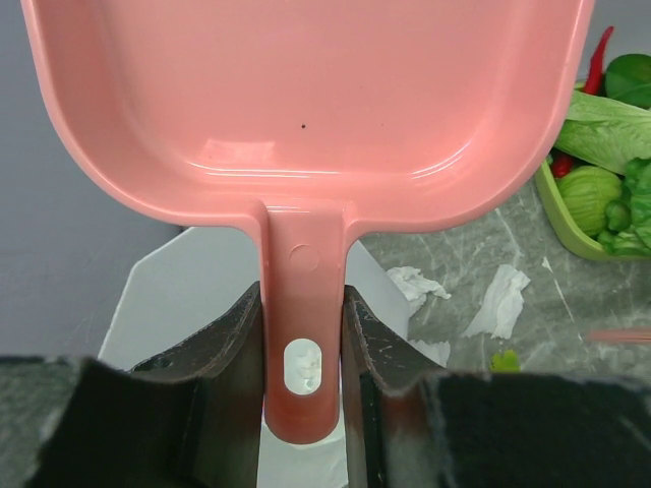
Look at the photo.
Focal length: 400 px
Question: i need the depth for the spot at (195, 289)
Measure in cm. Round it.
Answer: 37

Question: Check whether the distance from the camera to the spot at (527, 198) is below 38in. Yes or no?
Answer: yes

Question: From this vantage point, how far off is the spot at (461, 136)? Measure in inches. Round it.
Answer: 5

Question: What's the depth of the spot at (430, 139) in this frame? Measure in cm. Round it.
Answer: 13

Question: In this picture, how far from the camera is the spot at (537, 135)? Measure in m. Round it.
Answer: 0.11

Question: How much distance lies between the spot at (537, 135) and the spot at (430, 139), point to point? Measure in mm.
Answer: 32

